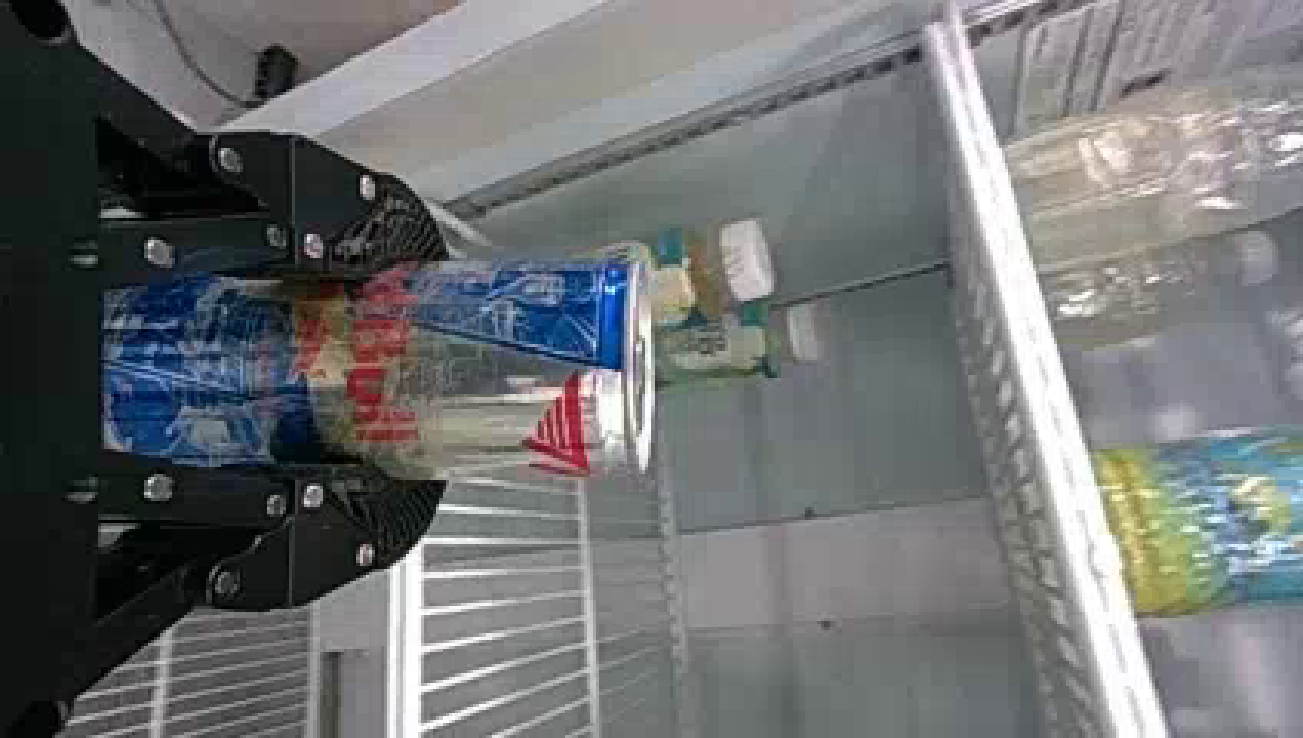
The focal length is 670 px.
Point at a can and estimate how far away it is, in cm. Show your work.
Position in the image: (462, 367)
Opposite edges: (379, 278), (379, 465)
Size in the image = 465 - 278 = 187 px
True size ≈ 4.3 cm
Depth = focal length × true size / size in the image = 670 × 4.3 / 187 = 15.4 cm
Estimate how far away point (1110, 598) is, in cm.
20.1
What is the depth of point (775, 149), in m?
0.38
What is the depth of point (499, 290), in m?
0.15
